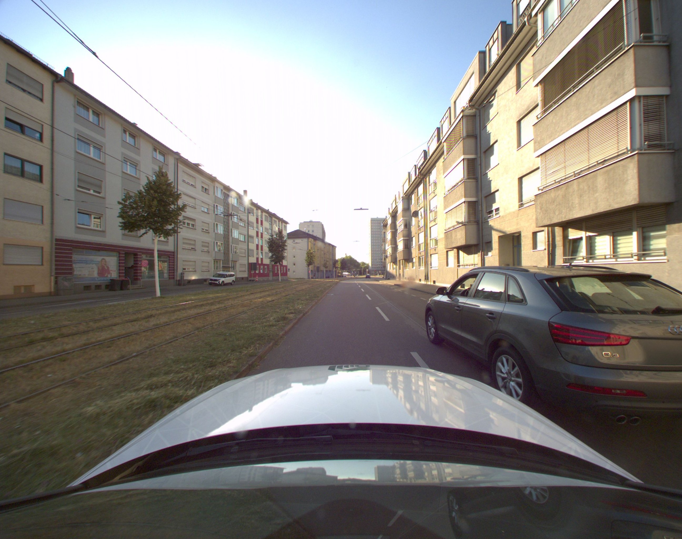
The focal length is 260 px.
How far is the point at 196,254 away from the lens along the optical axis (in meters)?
34.0

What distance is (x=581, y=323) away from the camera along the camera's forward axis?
81.0 inches

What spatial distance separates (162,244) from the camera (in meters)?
28.2

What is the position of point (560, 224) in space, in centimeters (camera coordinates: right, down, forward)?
(784, -158, 932)

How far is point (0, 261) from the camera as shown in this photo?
50.1ft

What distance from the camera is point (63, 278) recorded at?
1831 centimetres

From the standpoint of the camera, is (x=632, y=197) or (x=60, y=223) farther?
(x=60, y=223)

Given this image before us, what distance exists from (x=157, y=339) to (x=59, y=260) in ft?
67.8

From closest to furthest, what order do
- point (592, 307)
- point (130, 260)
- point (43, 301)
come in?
point (592, 307)
point (43, 301)
point (130, 260)

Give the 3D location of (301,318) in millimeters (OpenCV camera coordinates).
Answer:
(-1487, 1661, 8549)

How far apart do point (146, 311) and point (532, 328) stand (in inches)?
498

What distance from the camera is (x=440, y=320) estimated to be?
4719 millimetres

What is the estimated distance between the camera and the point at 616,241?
8.01m

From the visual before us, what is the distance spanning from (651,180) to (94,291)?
31864 millimetres

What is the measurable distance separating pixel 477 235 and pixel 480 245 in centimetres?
65

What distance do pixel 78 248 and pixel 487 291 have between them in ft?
91.5

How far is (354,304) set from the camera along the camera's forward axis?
476 inches

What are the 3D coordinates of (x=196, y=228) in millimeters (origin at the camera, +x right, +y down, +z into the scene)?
(-19975, -5213, 34066)

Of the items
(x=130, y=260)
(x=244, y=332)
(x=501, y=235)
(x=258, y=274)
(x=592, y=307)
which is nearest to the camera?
(x=592, y=307)

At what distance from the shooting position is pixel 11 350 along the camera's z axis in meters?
5.01

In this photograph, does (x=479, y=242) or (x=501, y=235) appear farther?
(x=479, y=242)

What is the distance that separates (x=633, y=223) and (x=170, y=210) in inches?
804
